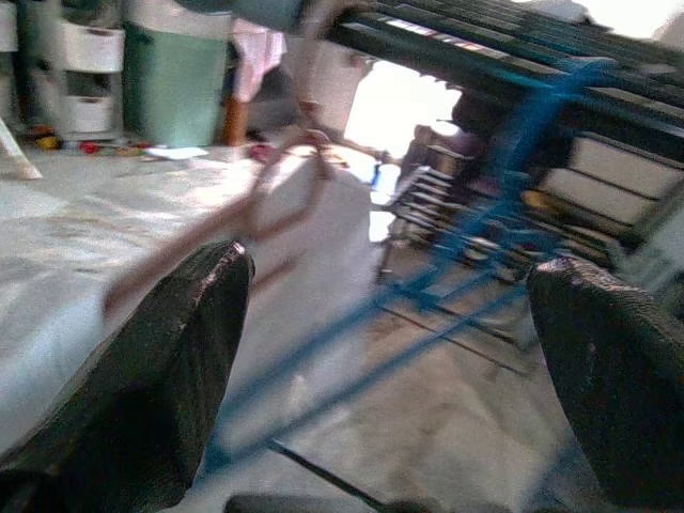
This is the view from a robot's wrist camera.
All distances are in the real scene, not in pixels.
- Calculate the distance from pixel (201, 426) to pixel (136, 315).
- 2.3 centimeters.
- Calculate the distance from pixel (184, 460) to pixel (294, 460).
A. 190.8 centimeters
B. 90.9 centimeters
- B. 90.9 centimeters
- Calculate the distance from pixel (587, 306) to pixel (544, 321).
- 1.7 centimeters.
- What's the range from the camera to pixel (605, 336)?
A. 21.1 centimeters
B. 7.4 centimeters
C. 12.5 centimeters
- B. 7.4 centimeters
- What's the z-distance of pixel (184, 460) from the camera?
A. 7.0 centimeters
B. 11.5 centimeters
- A. 7.0 centimeters
